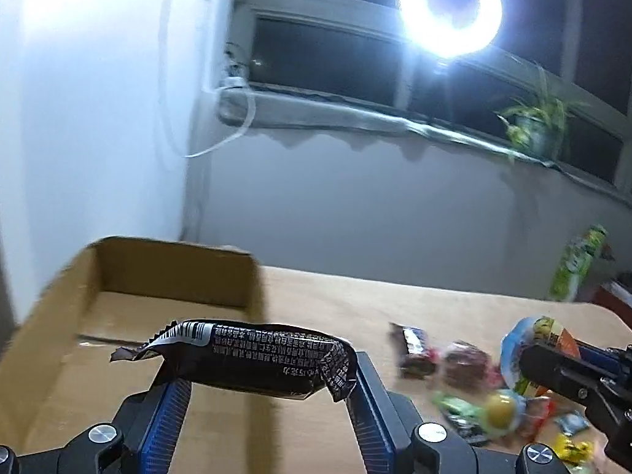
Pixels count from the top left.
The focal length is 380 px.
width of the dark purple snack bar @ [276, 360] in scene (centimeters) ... 2
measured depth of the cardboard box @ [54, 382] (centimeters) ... 25
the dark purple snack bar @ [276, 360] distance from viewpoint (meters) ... 0.10
